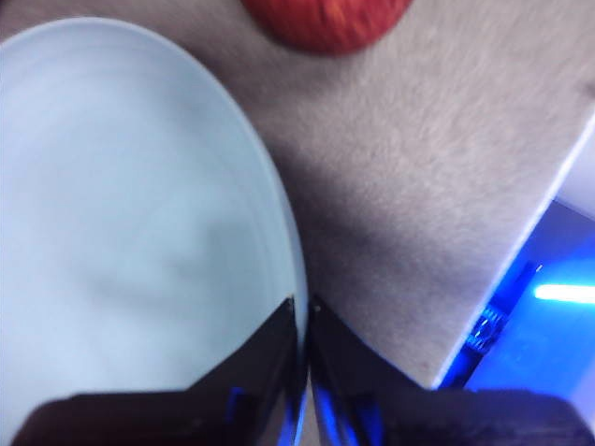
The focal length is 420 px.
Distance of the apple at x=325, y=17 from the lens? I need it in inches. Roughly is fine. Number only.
6
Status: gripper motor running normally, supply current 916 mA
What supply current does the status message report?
The reported supply current is 916 mA.
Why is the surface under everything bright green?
It isn't green; the surface is a greyish brown.
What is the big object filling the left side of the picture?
It looks like a pale bluish-white plate or shallow dish.
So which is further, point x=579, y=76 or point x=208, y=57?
point x=208, y=57
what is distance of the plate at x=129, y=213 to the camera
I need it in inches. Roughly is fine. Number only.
7
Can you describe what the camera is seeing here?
A pale, round dish takes up much of the left side of a greyish-brown surface, with a rounded red object partly visible at the top. Dark gripper fingers reach in from the bottom around the dish's rim. On the right, beyond the surface's edge, there is a vivid blue glow with a bright streak of light.
